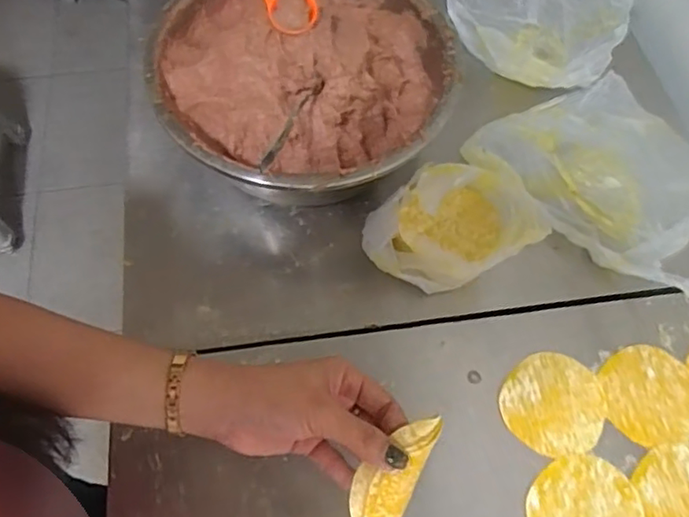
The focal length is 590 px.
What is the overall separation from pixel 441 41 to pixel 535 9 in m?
0.22

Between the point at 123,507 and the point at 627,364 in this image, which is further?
the point at 627,364

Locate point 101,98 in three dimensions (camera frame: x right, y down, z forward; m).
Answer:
(-0.678, -0.445, 1.542)

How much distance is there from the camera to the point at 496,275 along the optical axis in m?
0.57

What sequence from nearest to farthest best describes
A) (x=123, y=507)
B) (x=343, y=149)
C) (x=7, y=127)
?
(x=123, y=507)
(x=343, y=149)
(x=7, y=127)

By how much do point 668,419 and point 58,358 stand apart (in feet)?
1.58

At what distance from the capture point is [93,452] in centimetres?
117.6

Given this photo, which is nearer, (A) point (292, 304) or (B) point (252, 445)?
(B) point (252, 445)

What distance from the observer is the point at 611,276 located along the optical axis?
580 millimetres

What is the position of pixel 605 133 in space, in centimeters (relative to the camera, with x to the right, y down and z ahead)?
(27.4, -13.5, 63.3)

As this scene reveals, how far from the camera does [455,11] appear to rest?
0.67 metres

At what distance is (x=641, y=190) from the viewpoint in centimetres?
60.1

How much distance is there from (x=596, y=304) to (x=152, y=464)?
415 mm

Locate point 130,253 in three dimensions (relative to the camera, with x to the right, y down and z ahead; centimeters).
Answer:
(-21.2, -0.6, 56.6)

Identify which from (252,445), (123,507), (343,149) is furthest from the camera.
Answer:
(343,149)

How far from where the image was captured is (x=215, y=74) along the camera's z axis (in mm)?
522

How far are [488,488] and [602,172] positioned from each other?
331 millimetres

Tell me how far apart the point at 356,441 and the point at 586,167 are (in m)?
0.41

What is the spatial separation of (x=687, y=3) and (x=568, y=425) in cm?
52.4

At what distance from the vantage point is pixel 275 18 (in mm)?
499

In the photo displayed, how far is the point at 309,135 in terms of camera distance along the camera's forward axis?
1.731 ft

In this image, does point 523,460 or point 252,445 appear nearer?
point 252,445

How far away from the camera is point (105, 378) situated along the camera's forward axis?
1.186 feet
